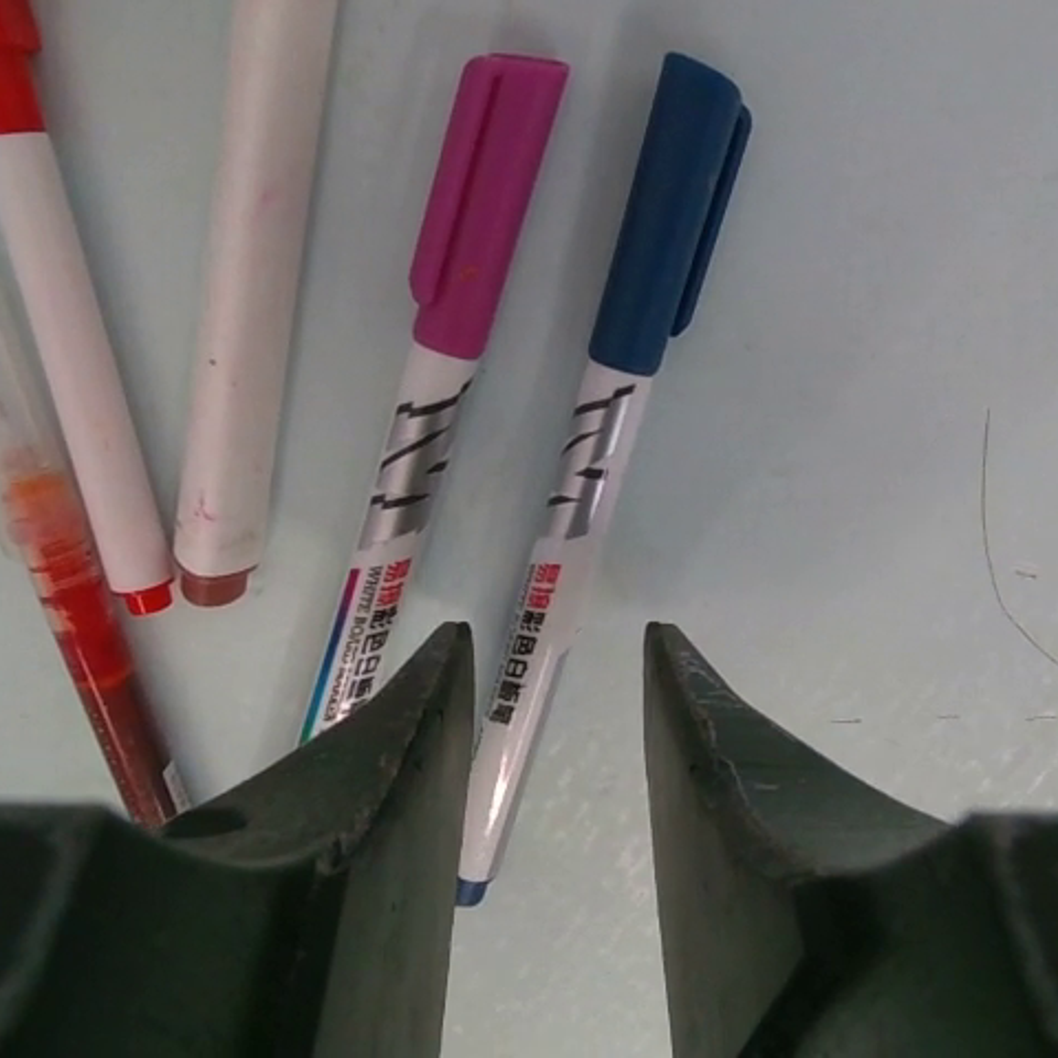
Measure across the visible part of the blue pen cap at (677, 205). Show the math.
True size ≈ 4.1 cm
Endpoints: (634, 374), (713, 69)
Size in pixels = √((713 - 634)² + (374 - 69)²) = 315 px
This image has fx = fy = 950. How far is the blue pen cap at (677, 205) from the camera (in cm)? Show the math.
Distance = focal length × true size / size in pixels = 950 × 4.1 / 315 = 12.4 cm
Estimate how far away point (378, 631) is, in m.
0.150
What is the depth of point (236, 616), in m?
0.159
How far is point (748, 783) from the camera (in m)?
0.085
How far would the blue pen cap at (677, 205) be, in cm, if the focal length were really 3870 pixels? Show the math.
Distance = focal length × true size / size in pixels = 3870 × 4.1 / 315 = 50.4 cm
